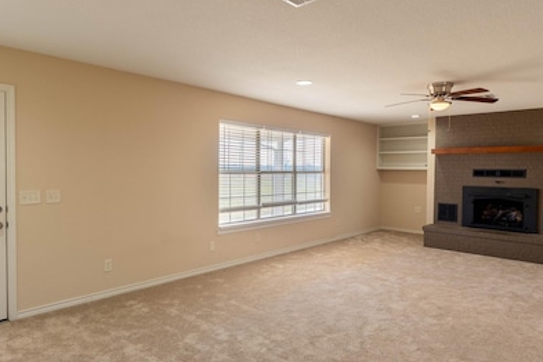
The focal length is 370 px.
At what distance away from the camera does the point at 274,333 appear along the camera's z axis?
3.22m

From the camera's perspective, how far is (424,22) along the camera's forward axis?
2669mm

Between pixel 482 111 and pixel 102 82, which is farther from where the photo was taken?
pixel 482 111

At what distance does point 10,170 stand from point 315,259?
421cm

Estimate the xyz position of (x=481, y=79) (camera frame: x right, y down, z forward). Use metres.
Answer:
(2.44, -1.18, 4.27)

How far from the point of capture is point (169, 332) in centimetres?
320

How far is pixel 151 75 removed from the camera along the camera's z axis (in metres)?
4.27

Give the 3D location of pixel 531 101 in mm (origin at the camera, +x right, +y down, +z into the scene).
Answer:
(3959, -1212, 5605)

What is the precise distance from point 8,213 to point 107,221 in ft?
3.00

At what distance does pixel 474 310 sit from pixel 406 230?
186 inches

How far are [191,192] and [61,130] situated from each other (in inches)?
67.6

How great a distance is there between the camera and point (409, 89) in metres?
4.78

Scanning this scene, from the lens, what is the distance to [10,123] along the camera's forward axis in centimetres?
334

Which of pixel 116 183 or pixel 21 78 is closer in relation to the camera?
pixel 21 78

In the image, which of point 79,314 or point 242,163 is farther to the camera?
point 242,163

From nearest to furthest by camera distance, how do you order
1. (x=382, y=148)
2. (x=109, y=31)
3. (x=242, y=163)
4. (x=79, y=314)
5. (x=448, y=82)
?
(x=109, y=31)
(x=79, y=314)
(x=448, y=82)
(x=242, y=163)
(x=382, y=148)

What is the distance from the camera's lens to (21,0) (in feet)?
7.84

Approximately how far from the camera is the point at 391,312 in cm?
369

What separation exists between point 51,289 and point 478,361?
385 centimetres

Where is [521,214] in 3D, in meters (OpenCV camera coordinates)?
(4.33, 0.58, 6.39)

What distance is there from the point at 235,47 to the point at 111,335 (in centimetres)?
271

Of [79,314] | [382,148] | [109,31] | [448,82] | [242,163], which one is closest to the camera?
[109,31]

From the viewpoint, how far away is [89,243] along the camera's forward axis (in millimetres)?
3889
